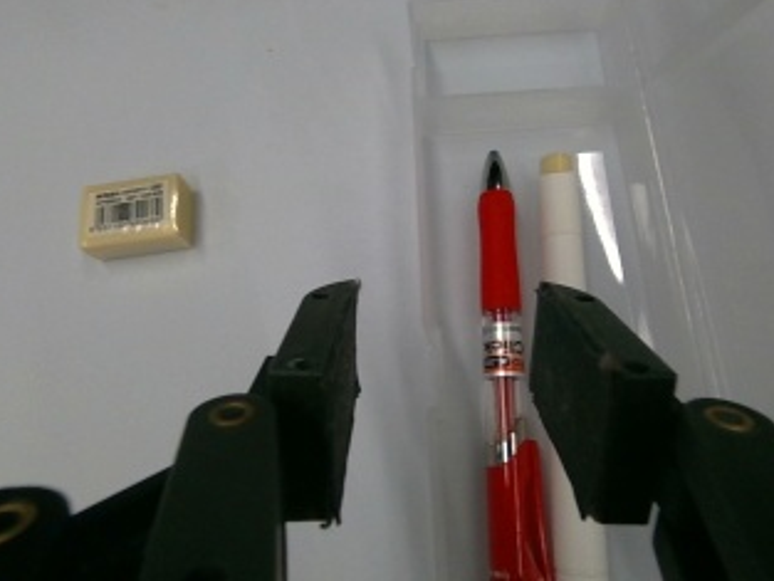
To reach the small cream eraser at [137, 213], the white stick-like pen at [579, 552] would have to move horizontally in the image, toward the left.
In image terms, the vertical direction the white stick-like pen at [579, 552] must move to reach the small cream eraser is up.
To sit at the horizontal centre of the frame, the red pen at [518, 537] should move left.
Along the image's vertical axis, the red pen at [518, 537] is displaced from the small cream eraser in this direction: down.
